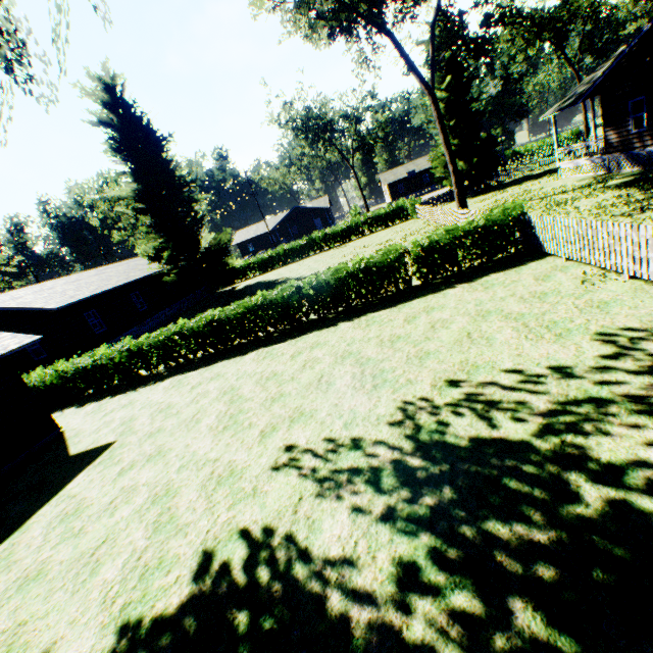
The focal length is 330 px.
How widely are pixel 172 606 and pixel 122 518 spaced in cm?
289

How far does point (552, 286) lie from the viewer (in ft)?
29.6

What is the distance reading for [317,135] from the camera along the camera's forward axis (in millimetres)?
51344

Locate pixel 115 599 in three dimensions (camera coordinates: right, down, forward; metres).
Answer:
(-3.14, 4.07, 4.87)

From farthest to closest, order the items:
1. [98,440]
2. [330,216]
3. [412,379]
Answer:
[330,216] > [98,440] > [412,379]

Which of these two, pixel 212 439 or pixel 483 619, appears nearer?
pixel 483 619

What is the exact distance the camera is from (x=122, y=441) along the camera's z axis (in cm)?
991

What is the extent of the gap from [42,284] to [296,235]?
46889 mm

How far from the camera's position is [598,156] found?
66.7 ft

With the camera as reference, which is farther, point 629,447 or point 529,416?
point 529,416

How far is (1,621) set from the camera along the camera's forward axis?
17.3 ft

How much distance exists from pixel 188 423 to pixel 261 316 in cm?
553

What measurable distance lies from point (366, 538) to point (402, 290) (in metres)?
10.5

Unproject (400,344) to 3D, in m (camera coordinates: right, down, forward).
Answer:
(2.07, 0.50, 9.12)

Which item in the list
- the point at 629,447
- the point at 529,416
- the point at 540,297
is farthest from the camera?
the point at 540,297

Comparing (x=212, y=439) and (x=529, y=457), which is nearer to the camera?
(x=529, y=457)

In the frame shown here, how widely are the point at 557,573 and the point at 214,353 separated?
14.0m

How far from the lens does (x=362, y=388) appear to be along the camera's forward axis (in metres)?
7.75

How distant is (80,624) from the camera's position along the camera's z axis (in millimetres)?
4695

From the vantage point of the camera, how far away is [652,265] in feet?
23.1

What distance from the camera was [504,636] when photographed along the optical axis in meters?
3.00

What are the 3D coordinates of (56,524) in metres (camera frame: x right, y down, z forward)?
(-5.92, 4.36, 7.17)

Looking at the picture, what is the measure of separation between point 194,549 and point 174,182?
1225 inches
